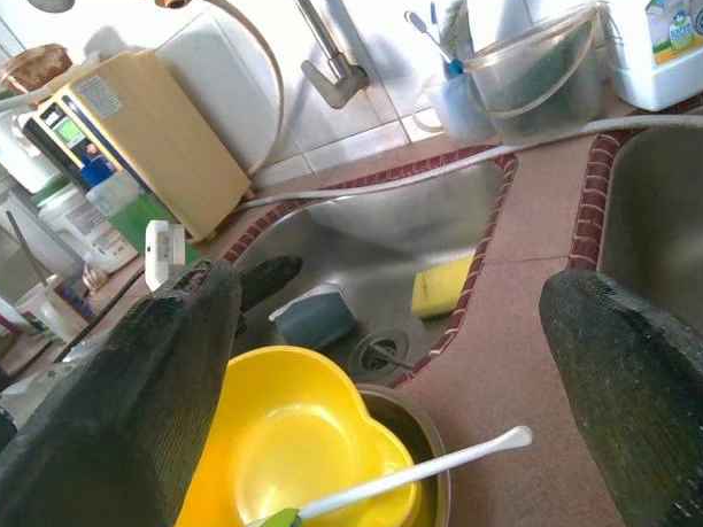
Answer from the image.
Question: Is the camera closer to pixel (511, 93) than to pixel (499, 284)?
Answer: No.

Question: Is pixel (539, 109) set back farther from the camera than pixel (193, 354)?
Answer: Yes.

Question: Distance from pixel (511, 93) to pixel (98, 79)? In cm, please.
Answer: 54.5

Question: Could you check which is nearer to the camera, pixel (442, 364) or pixel (596, 201)?
Answer: pixel (442, 364)

Question: does pixel (98, 79) exceed 150 cm in distance from the camera
Answer: No.

